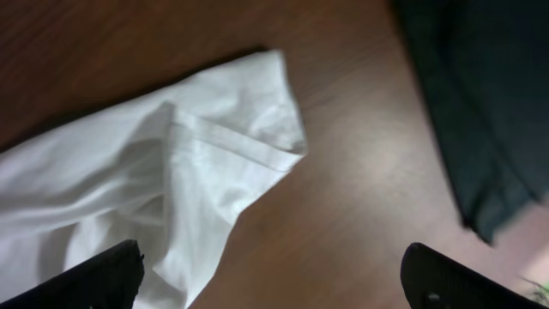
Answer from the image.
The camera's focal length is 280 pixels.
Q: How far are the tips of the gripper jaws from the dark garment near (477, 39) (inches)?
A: 11.8
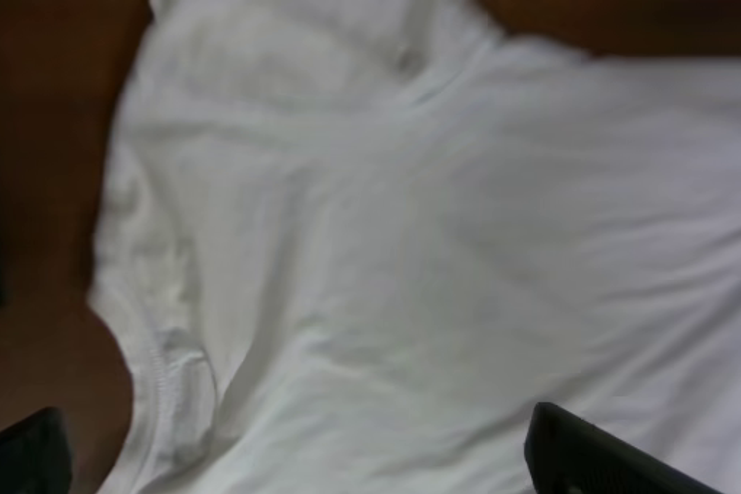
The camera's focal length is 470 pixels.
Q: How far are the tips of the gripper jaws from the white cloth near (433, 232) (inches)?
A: 9.6
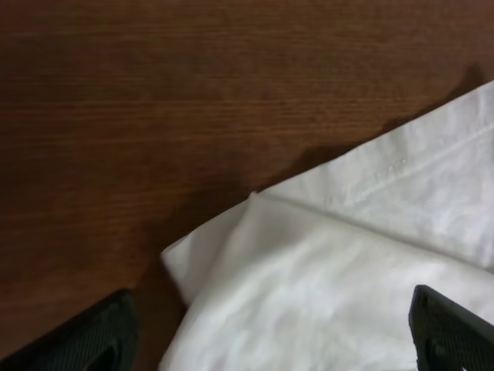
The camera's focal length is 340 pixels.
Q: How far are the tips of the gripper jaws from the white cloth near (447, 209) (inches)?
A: 4.0
